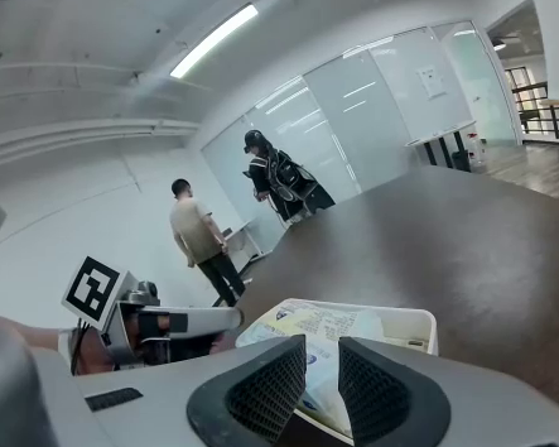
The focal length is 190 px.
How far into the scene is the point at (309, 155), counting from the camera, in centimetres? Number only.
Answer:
286.9
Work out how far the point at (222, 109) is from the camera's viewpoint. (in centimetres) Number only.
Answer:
301.2
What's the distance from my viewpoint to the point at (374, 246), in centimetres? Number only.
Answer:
37.4
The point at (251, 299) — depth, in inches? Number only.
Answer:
18.2
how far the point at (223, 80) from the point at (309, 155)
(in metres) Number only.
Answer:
1.927
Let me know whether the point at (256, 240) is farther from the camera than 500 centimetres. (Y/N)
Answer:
N
